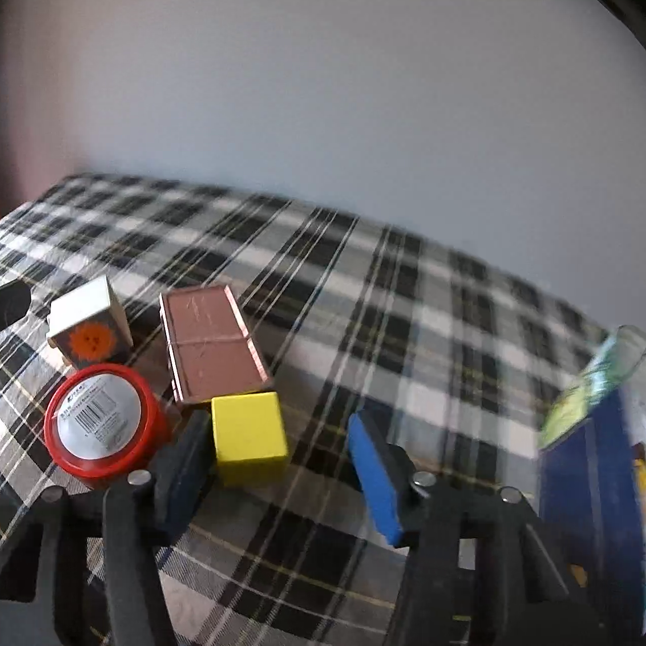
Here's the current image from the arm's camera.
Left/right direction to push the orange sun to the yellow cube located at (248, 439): right.
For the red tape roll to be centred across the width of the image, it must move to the right.
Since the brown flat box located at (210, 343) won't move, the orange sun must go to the right in the image to meet it.
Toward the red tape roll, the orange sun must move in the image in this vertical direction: down.
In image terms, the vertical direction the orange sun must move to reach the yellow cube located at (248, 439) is down.
